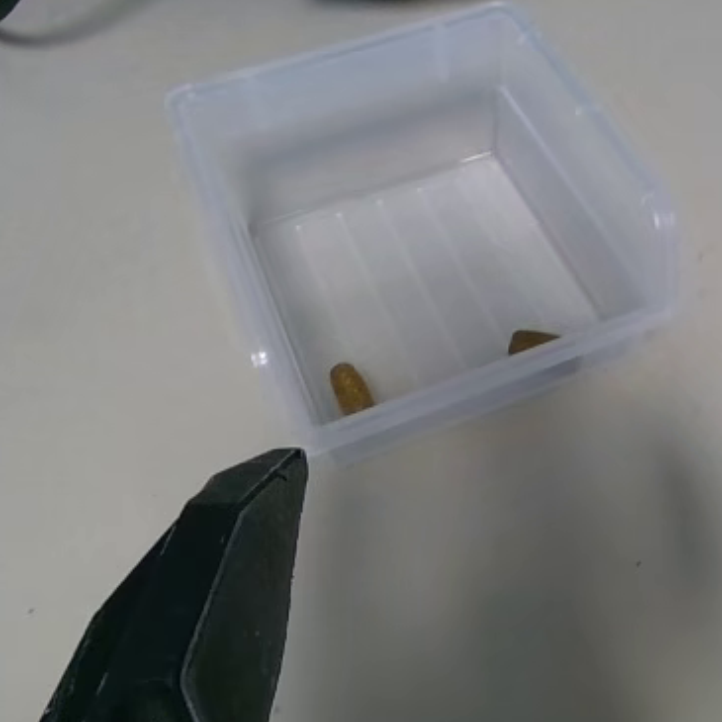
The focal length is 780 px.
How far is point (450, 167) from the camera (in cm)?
25.7
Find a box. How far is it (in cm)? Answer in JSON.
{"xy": [422, 194], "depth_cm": 25.2}
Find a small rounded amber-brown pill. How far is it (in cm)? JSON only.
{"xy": [351, 390], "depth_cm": 20.4}
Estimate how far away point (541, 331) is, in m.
0.220
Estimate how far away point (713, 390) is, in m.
0.209
